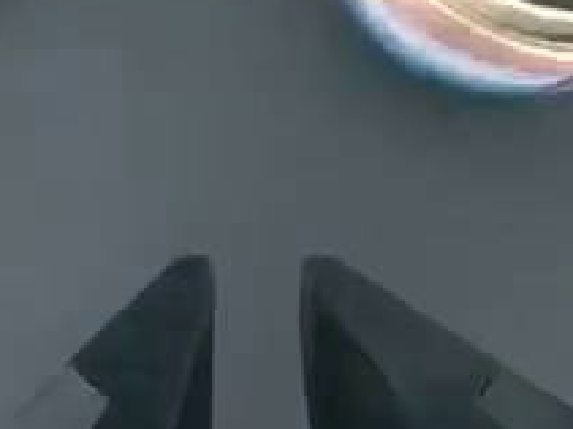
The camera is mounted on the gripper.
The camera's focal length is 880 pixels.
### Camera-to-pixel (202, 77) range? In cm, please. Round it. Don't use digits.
Twenty centimetres

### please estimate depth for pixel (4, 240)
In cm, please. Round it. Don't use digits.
Nineteen centimetres

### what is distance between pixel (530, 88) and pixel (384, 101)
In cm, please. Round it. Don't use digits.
Three centimetres

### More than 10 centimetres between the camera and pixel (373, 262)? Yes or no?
Yes

